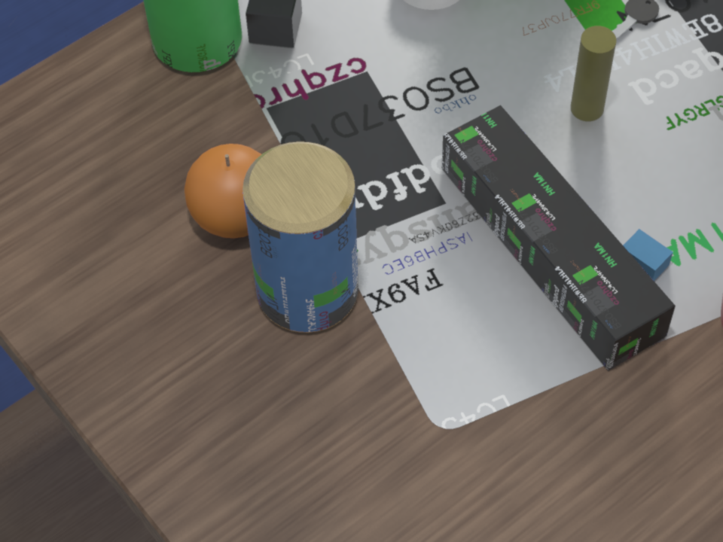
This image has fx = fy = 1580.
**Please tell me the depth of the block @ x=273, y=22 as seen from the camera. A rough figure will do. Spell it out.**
One hundred twelve centimetres.

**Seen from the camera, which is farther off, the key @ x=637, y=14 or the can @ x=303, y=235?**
The key.

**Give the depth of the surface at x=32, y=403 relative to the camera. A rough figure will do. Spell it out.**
Two hundred two centimetres.

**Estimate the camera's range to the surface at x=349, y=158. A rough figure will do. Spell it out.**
One hundred nine centimetres.

